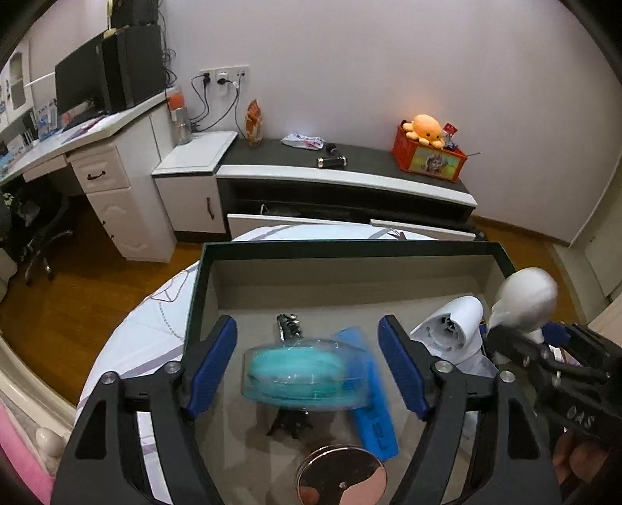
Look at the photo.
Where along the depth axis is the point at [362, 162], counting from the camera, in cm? 99.4
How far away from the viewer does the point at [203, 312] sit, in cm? 14.8
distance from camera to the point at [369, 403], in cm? 13.4
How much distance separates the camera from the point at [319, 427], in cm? 13.3
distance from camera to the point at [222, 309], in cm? 18.4
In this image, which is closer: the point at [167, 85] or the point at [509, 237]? point at [167, 85]
